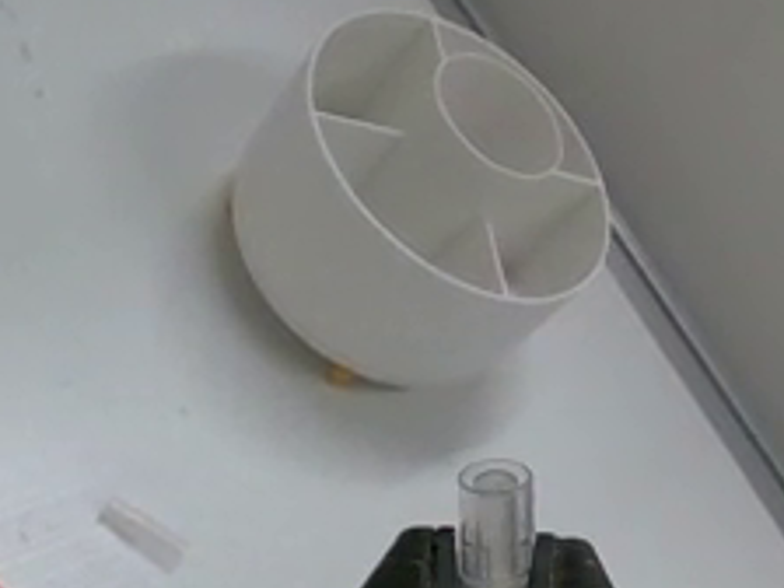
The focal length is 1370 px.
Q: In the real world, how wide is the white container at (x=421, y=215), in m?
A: 0.136m
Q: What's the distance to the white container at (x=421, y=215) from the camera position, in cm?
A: 56.1cm
